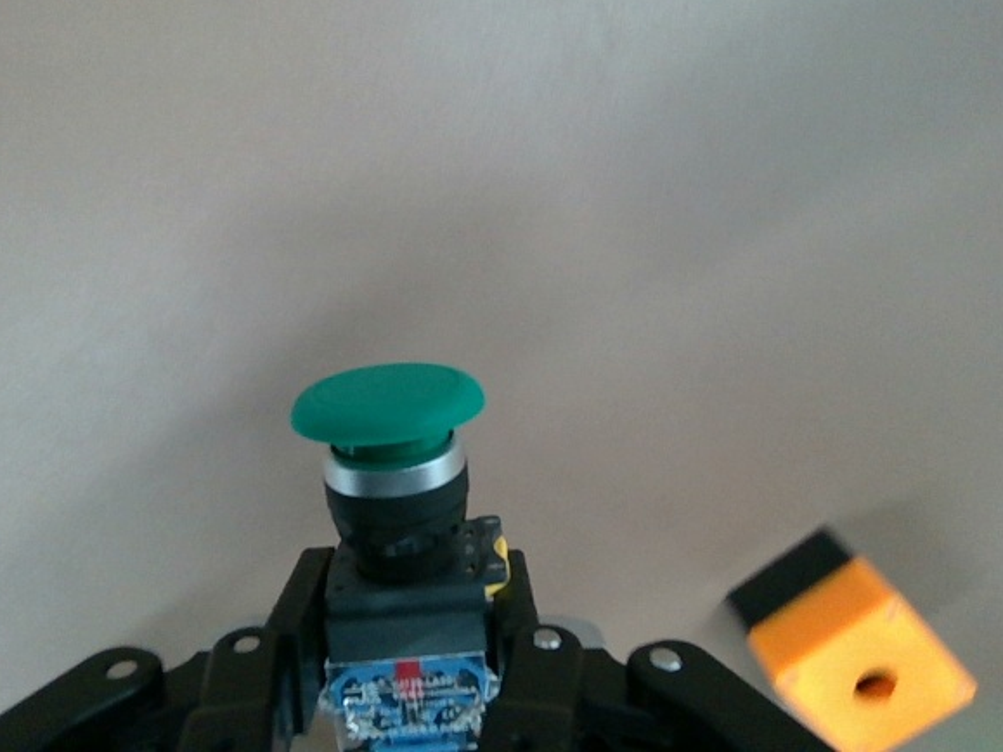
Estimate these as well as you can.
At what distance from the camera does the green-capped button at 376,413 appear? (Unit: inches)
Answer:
5.2
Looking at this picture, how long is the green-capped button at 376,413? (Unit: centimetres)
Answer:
3.9
